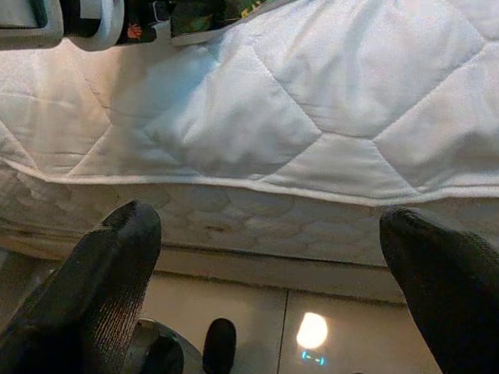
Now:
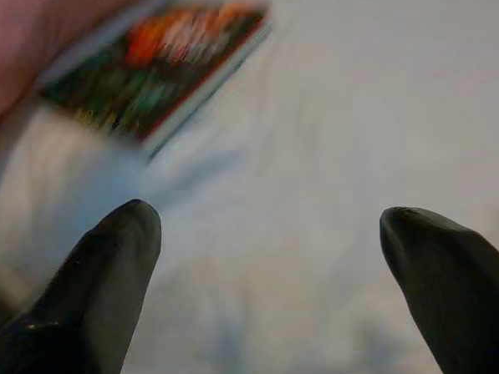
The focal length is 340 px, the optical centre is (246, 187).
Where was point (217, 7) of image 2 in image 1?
out of view
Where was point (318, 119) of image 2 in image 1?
out of view
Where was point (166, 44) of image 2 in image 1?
out of view
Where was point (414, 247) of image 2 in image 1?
on the gripper
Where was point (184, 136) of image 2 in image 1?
out of view
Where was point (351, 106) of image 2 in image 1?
out of view
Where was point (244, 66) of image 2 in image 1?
out of view
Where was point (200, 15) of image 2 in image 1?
out of view
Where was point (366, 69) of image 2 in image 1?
out of view
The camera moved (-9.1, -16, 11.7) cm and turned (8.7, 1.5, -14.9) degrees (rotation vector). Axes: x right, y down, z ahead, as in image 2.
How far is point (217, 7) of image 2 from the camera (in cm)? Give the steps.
Same point in image 1: out of view, so can't triangulate
Depth by eye ≈ 36.5 cm
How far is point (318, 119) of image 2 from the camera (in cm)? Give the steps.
Same point in image 1: out of view, so can't triangulate
Depth by eye ≈ 25.2 cm
